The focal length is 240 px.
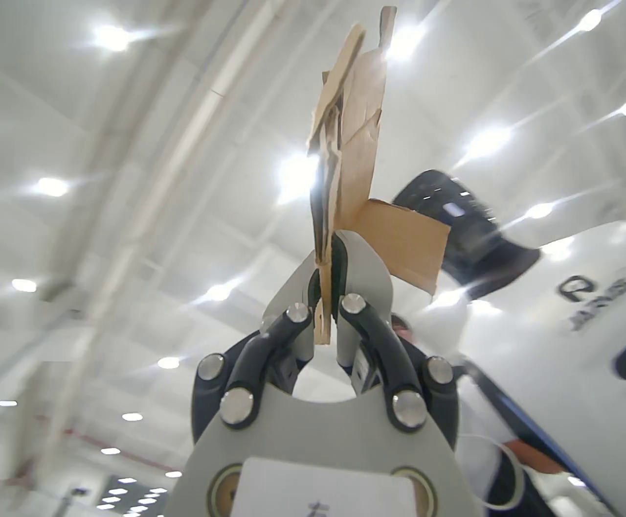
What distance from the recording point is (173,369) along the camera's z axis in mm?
4188

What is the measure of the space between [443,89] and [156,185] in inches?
167.84

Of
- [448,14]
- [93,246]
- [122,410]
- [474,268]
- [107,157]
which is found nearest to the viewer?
[474,268]

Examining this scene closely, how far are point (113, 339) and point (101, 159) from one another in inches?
124.52

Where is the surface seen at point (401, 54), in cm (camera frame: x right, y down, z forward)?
(90.8, -227.1, 266.4)

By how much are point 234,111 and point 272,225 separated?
1.754 metres

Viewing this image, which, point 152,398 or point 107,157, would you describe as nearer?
point 107,157

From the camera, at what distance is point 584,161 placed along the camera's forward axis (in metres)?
3.229

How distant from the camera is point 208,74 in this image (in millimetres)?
3094

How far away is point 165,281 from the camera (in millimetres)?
4041

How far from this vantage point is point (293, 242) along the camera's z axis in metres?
3.871

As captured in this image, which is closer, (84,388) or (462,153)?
(462,153)

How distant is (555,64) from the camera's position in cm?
277.7

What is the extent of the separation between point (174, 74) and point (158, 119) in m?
0.668

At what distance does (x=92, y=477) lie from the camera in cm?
354.0

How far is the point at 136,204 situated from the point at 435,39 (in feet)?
15.721

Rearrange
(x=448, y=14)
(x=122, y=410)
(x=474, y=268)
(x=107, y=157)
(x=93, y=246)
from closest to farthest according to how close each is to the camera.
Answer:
(x=474, y=268), (x=448, y=14), (x=107, y=157), (x=93, y=246), (x=122, y=410)

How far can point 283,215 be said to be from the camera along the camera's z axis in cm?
375.0

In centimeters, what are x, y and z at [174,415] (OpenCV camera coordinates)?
(-293.6, 326.1, 442.1)

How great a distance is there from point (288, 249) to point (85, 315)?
4.155 m

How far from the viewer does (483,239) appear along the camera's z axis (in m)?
0.392

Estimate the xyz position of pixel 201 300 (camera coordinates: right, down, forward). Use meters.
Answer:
(-2.162, 0.899, 4.145)

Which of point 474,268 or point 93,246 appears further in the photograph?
point 93,246
